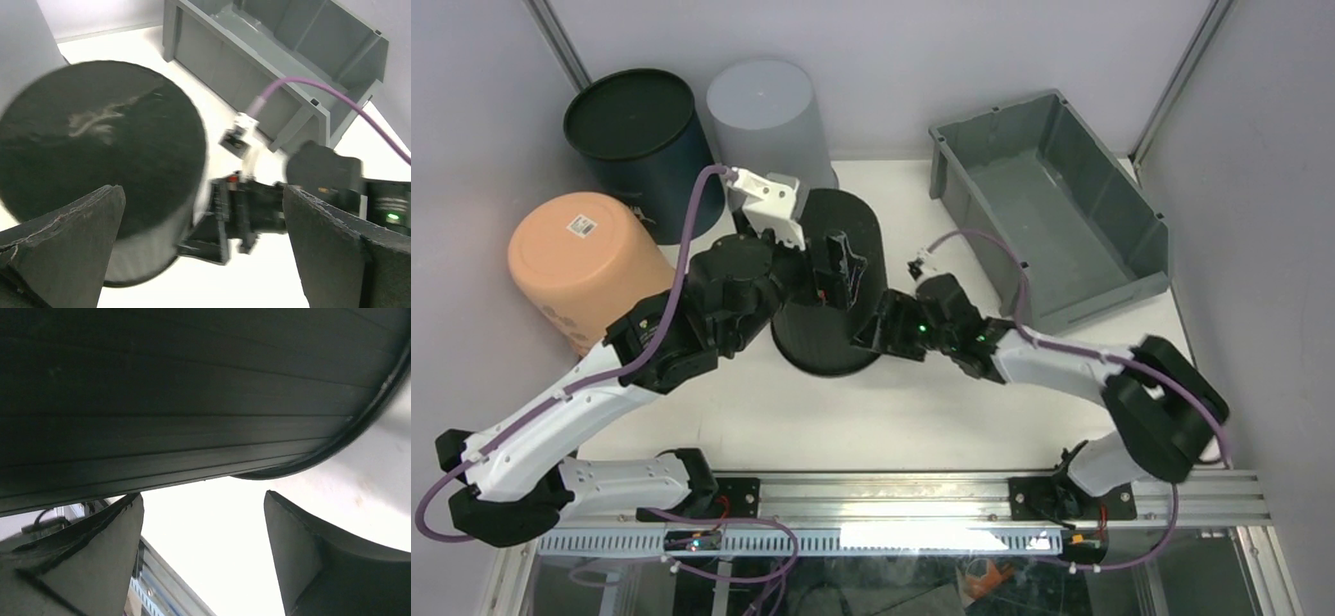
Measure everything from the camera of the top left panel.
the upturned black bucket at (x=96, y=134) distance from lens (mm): 216
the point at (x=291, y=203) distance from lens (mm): 136
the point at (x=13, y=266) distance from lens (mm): 65
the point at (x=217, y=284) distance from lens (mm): 459
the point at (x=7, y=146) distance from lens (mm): 206
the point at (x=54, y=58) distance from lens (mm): 465
